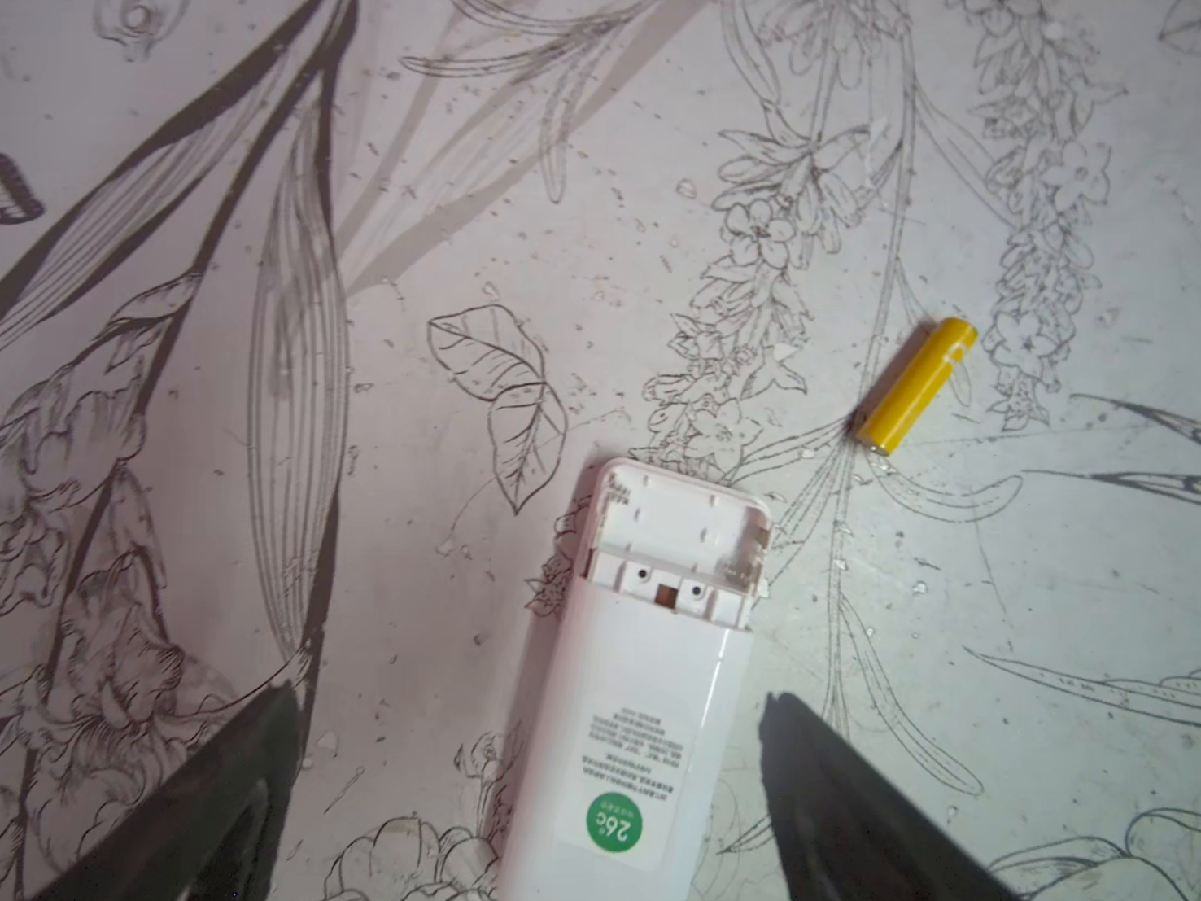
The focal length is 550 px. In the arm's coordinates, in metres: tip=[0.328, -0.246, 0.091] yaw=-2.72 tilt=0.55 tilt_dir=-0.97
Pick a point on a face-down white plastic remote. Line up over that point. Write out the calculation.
Face-down white plastic remote: at (655, 611)
Where the gripper would land: (549, 602)
Gap right in the picture ≈ 0.032 m
Gap up in the picture ≈ 0.002 m
Picture right, in the arm's axes = (cos(yaw), sin(yaw)) = (cos(-2.72), sin(-2.72)) = (-0.912, -0.409)
Picture up, in the arm's axes = (-sin(yaw), cos(yaw)) = (0.409, -0.912)
Move = gap right · picture right + gap up · picture up = 0.032 · (-0.912, -0.409) + 0.002 · (0.409, -0.912) = (-0.028, -0.015) m
New position = tip + move = (0.328, -0.246) + (-0.028, -0.015) = (0.300, -0.261) m
Distance to move = √((-0.028)² + (-0.015)²) = 0.032 m
Lined up to begin with (within 0.02 m)? 0.032 ≥ 0.02, so no
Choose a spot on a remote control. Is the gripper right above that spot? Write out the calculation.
Remote control: at (639, 670)
Where the gripper would land: (549, 602)
Gap right in the picture ≈ 0.027 m
Gap up in the picture ≈ -0.013 m
Picture right, in the arm's axes = (cos(yaw), sin(yaw)) = (cos(-2.72), sin(-2.72)) = (-0.912, -0.409)
Picture up, in the arm's axes = (-sin(yaw), cos(yaw)) = (0.409, -0.912)
Move = gap right · picture right + gap up · picture up = 0.027 · (-0.912, -0.409) + (-0.013) · (0.409, -0.912) = (-0.030, 0.001) m
New position = tip + move = (0.328, -0.246) + (-0.030, 0.001) = (0.298, -0.245) m
Distance to move = √((-0.030)² + 0.001²) = 0.030 m
Lined up (within 0.02 m)? 0.030 ≥ 0.02, so no
